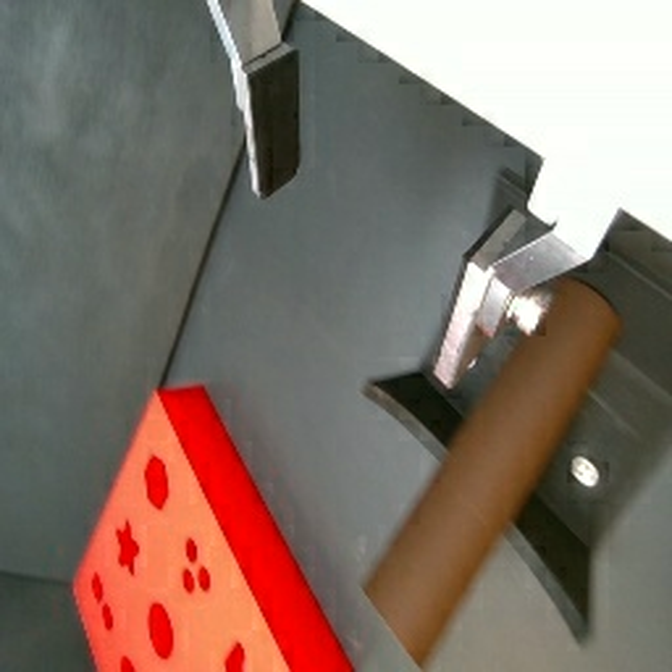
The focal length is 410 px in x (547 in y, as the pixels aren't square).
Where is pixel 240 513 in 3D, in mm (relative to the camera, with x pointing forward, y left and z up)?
(326, 70, -104)

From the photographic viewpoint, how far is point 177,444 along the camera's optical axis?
333 mm

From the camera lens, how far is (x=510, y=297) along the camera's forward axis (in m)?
0.103

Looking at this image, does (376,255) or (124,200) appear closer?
(376,255)

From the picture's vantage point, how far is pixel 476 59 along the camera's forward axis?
73 mm

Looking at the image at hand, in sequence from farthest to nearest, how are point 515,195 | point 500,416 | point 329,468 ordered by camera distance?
point 329,468
point 515,195
point 500,416

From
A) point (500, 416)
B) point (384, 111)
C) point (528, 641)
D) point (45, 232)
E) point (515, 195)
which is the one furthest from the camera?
point (45, 232)

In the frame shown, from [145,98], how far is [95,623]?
38.0 centimetres

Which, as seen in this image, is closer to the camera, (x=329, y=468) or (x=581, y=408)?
(x=581, y=408)

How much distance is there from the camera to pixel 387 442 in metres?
0.285

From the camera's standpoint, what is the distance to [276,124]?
0.134 metres

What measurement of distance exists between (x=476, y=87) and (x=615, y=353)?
7.11 inches

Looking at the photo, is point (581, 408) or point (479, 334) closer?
point (479, 334)

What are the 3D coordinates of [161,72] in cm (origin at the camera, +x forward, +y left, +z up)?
(32.0, 13.1, 15.7)

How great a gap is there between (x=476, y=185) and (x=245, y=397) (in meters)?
0.224

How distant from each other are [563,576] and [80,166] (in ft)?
1.282

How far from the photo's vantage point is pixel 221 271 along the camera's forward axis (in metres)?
0.374

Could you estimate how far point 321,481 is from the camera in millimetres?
316

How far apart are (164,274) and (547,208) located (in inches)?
13.72

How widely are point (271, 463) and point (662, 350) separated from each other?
265mm

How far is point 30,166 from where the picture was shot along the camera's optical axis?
0.330 m

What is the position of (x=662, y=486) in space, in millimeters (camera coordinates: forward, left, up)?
(202, -166, -55)

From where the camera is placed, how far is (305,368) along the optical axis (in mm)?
323
